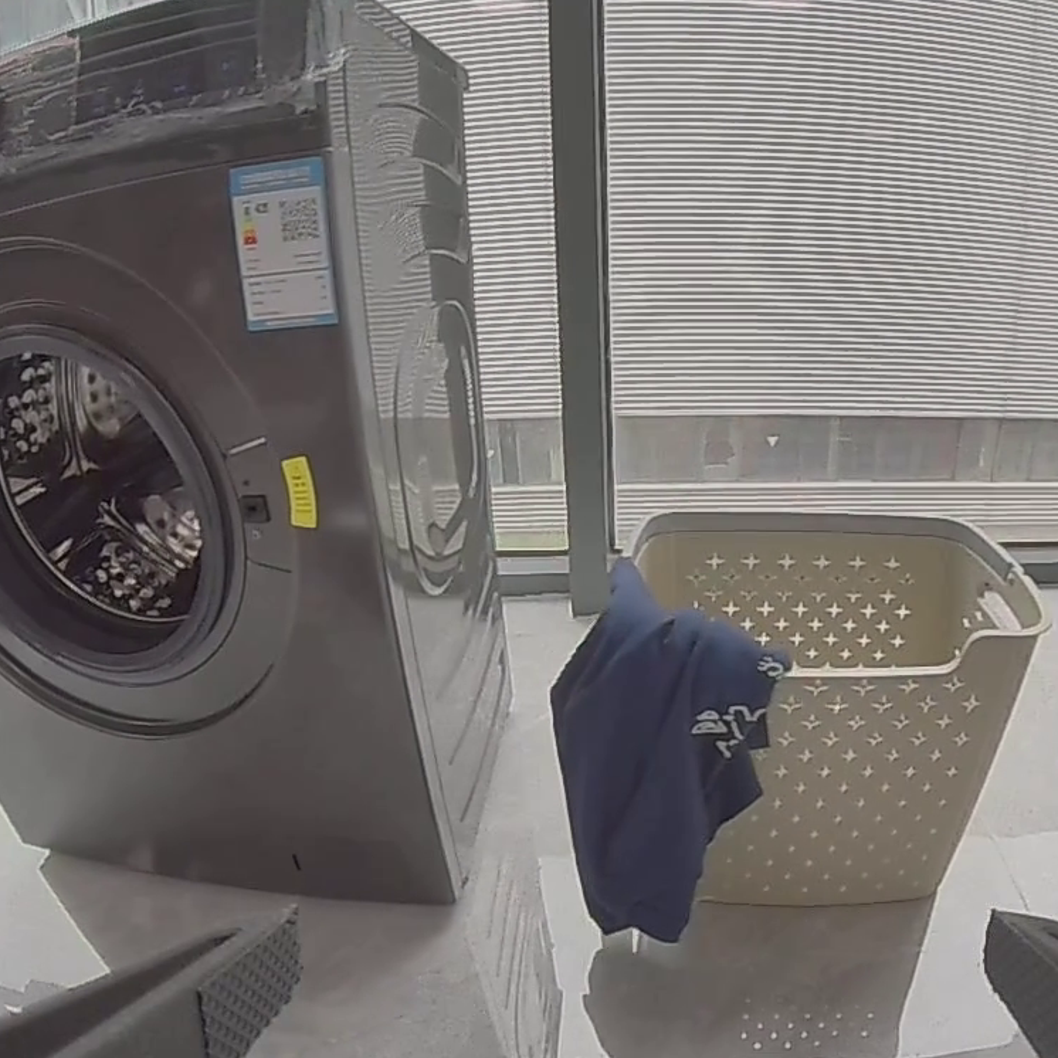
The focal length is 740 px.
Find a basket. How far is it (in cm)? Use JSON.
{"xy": [881, 706], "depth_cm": 59.7}
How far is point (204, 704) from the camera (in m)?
0.606
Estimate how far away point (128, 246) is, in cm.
43.2
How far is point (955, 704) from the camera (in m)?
0.590
